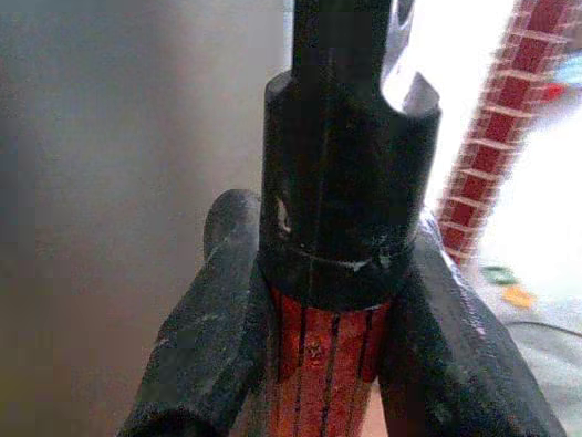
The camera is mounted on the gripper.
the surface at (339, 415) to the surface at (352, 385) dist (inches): 0.4
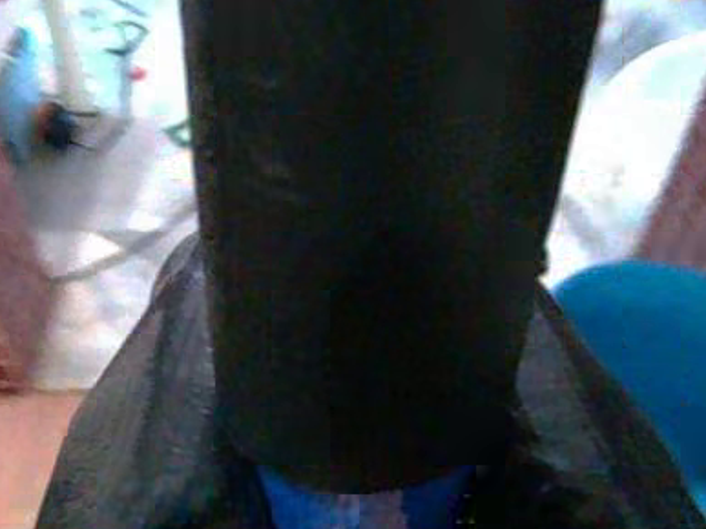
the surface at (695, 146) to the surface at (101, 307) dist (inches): 31.7
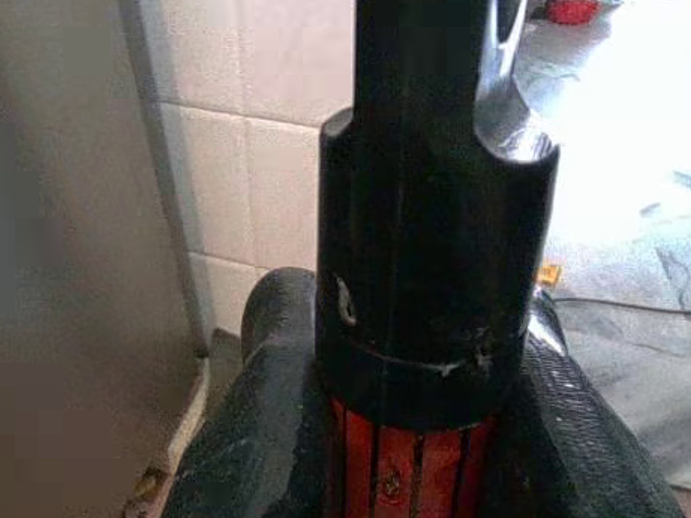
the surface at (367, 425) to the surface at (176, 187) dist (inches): 32.6
